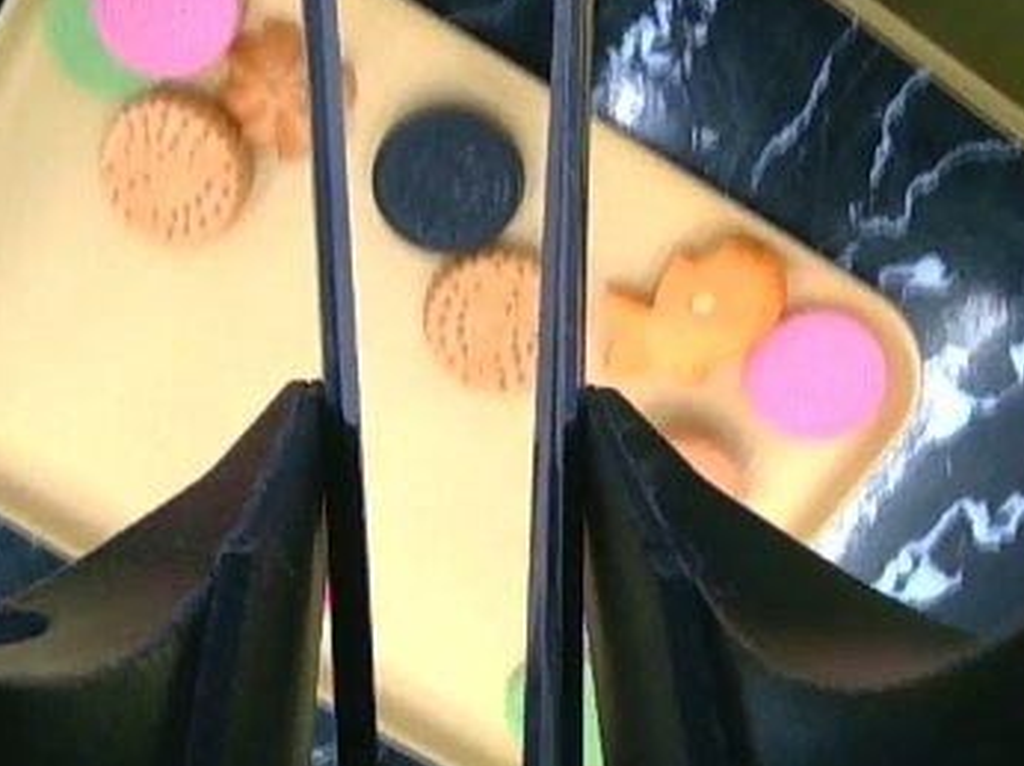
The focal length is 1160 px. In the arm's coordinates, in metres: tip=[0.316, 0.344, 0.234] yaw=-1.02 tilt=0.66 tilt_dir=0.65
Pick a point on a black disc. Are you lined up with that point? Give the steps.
Black disc: at (445, 178)
Where the gripper would land if lowered straight down: (516, 179)
Offset right in the image ≈ -0.021 m
Offset up in the image ≈ 0.000 m
Image right, in the arm's axes = (cos(yaw), sin(yaw)) = (cos(-1.02), sin(-1.02)) = (0.523, -0.852)
Image up, in the arm's axes = (-sin(yaw), cos(yaw)) = (0.852, 0.523)
Move = offset right * image right + offset up * image up = -0.021 * (0.523, -0.852) + 0.000 * (0.852, 0.523) = (-0.011, 0.018) m
Goal = tip + move = (0.316, 0.344) + (-0.011, 0.018) = (0.305, 0.362) m
Distance to move = sqrt((-0.011)^2 + 0.018^2) = 0.021 m
Lined up (within 0.02 m)? 0.021 >= 0.02, so no
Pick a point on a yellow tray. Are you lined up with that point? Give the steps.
Yellow tray: at (63, 365)
Where the gripper would land if lowered straight down: (516, 179)
Offset right in the image ≈ -0.153 m
Offset up in the image ≈ -0.066 m
Image right, in the arm's axes = (cos(yaw), sin(yaw)) = (cos(-1.02), sin(-1.02)) = (0.523, -0.852)
Image up, in the arm's axes = (-sin(yaw), cos(yaw)) = (0.852, 0.523)
Move = offset right * image right + offset up * image up = -0.153 * (0.523, -0.852) + (-0.066) * (0.852, 0.523) = (-0.136, 0.096) m
Goal = tip + move = (0.316, 0.344) + (-0.136, 0.096) = (0.180, 0.440) m
Distance to move = sqrt((-0.136)^2 + 0.096^2) = 0.166 m
Lined up (within 0.02 m)? 0.166 >= 0.02, so no
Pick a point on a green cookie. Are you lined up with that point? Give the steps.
Green cookie: at (78, 45)
Where the gripper would land if lowered straight down: (516, 179)
Offset right in the image ≈ -0.133 m
Offset up in the image ≈ 0.041 m
Image right, in the arm's axes = (cos(yaw), sin(yaw)) = (cos(-1.02), sin(-1.02)) = (0.523, -0.852)
Image up, in the arm's axes = (-sin(yaw), cos(yaw)) = (0.852, 0.523)
Move = offset right * image right + offset up * image up = -0.133 * (0.523, -0.852) + 0.041 * (0.852, 0.523) = (-0.035, 0.135) m
Goal = tip + move = (0.316, 0.344) + (-0.035, 0.135) = (0.281, 0.479) m
Distance to move = sqrt((-0.035)^2 + 0.135^2) = 0.139 m
Lined up (within 0.02 m)? 0.139 >= 0.02, so no
